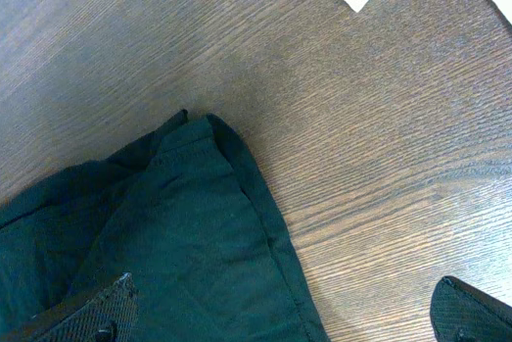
Operator: Where does the black fabric at (162,214) sit laterally compared with the fingertips? Answer in a sentence.
Robot: It's 11.1 centimetres left.
Operator: From the fingertips, how far forward (along the gripper axis) is the black fabric at (162,214)? Tell me briefly.
Robot: 17.2 centimetres ahead.
